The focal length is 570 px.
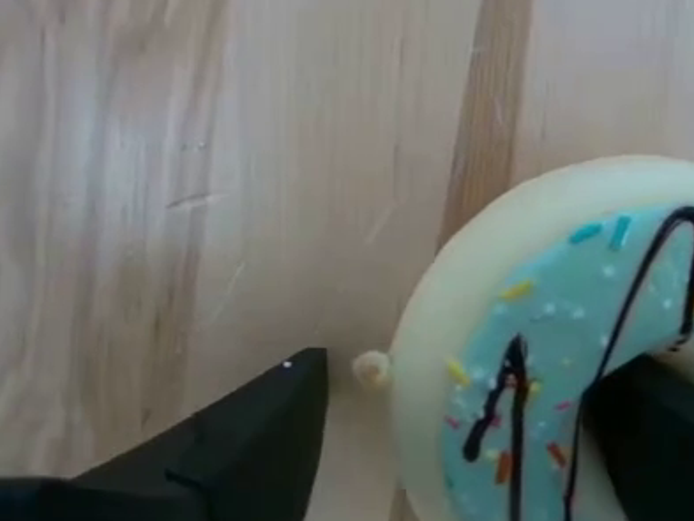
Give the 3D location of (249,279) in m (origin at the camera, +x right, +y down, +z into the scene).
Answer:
(-0.018, 0.004, 0.111)

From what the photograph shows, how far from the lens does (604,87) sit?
0.338 feet

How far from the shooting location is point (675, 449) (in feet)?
0.237

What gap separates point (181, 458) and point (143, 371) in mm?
53

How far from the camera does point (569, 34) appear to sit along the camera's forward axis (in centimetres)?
10.2

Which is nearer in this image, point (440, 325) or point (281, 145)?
point (440, 325)

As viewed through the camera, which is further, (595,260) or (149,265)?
(149,265)

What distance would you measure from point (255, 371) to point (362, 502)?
0.036m

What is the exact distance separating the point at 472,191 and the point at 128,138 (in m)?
0.063

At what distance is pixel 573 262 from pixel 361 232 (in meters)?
0.043

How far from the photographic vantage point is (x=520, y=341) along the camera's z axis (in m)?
0.079

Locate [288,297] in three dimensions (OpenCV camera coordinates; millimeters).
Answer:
(-11, 7, 111)

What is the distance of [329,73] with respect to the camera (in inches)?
4.09

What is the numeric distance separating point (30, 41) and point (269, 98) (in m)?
0.041

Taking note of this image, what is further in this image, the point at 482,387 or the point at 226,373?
the point at 226,373

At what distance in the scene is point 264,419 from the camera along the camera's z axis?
7.5cm

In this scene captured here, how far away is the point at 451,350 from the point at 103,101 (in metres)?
0.074

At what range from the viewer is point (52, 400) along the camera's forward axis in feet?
0.378

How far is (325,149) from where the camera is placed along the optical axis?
0.348 feet

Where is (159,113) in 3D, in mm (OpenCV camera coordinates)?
(-33, -26, 106)

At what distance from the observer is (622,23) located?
10.1cm
